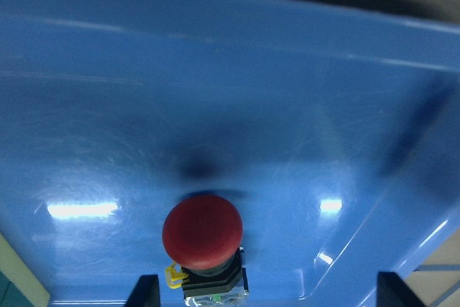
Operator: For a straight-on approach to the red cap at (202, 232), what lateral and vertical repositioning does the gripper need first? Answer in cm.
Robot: 2.8 cm left; 2.3 cm up
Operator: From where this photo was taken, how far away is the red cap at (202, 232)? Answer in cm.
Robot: about 15.6 cm
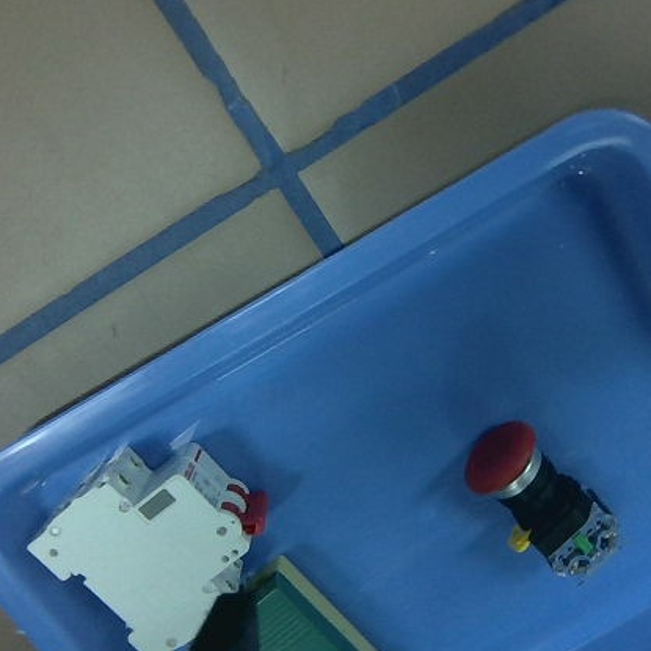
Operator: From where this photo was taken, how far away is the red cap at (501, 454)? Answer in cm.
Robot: about 29.8 cm
